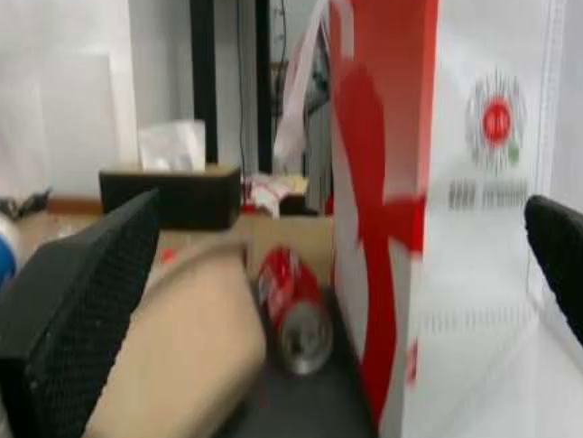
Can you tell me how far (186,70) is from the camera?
3.347ft

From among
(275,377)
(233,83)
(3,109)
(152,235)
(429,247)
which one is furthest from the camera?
(233,83)

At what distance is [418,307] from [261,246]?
457 mm

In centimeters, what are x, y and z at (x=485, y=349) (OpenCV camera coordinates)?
(12.6, 6.3, 28.3)

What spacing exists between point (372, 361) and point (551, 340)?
124 mm

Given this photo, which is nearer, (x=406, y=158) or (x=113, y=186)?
(x=406, y=158)

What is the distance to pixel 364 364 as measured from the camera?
356 mm

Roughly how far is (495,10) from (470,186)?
0.078 meters

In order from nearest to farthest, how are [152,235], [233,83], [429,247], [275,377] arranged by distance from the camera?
[152,235]
[429,247]
[275,377]
[233,83]

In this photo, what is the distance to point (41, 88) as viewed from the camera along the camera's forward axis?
0.817 m

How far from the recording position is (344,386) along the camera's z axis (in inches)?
15.87

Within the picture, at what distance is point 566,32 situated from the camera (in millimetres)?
252

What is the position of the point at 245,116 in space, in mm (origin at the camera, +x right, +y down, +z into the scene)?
(-136, -229, 1299)

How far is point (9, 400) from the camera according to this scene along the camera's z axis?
71 millimetres

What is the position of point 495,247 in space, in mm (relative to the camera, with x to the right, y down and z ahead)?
(128, 14, 272)

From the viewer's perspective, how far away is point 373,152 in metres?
0.309

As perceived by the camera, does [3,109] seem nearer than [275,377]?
No

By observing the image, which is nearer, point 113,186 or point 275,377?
point 275,377

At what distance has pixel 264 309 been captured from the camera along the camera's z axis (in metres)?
0.524

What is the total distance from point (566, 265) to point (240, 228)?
27.12 inches

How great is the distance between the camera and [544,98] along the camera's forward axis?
0.850 feet

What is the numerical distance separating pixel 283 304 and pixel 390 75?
0.685 ft

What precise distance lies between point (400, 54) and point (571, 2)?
0.103 m
